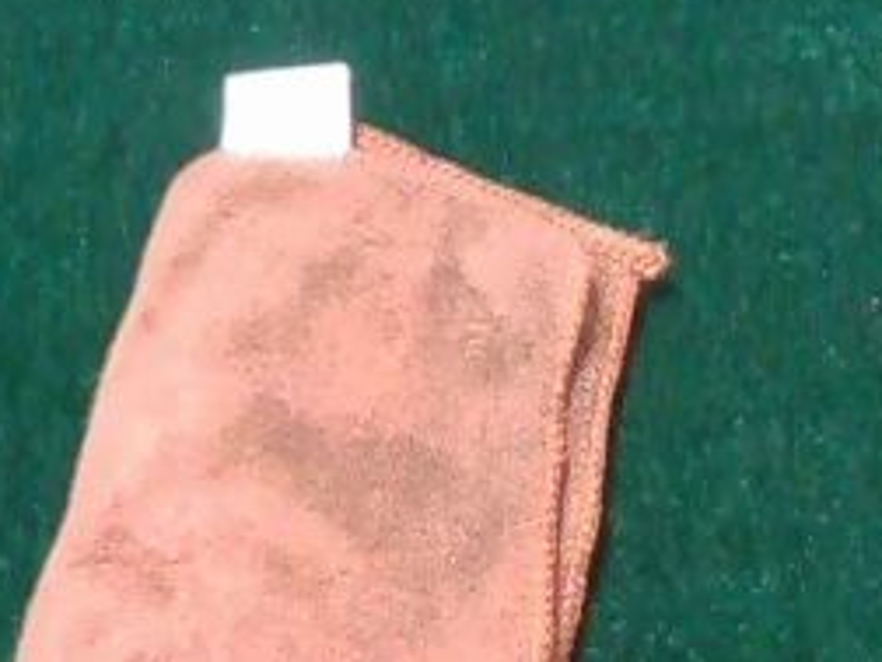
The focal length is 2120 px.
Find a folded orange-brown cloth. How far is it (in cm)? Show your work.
Location: (327, 611)
Endpoints: (53, 541), (575, 645)
Span in the image = √((575 - 53)² + (645 - 541)²) = 532 px
True span ≈ 9.7 cm
Distance = focal length × true span / span in the image = 2120 × 9.7 / 532 = 38.7 cm
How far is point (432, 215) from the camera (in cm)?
41.5
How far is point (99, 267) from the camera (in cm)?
44.3
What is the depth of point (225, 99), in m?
0.437
